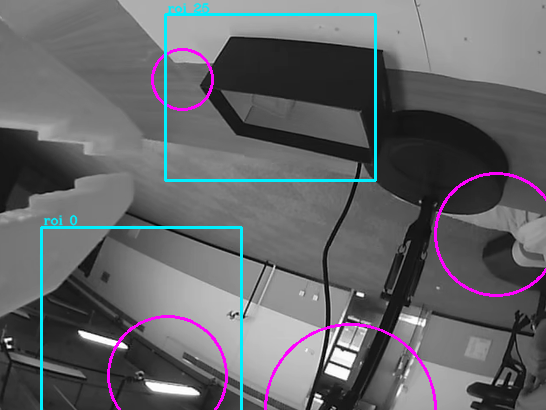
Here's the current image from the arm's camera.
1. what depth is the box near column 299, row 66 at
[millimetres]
306
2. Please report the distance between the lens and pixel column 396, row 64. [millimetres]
297
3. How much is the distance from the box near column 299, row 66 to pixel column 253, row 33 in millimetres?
68
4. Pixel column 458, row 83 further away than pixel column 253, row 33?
No.
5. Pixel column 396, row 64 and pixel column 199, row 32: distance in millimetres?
201
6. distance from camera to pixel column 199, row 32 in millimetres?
370
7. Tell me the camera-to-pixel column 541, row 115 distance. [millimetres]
254
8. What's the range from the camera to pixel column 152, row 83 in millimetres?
531
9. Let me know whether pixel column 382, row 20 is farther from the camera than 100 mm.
Yes.
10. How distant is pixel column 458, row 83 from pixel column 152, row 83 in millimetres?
418
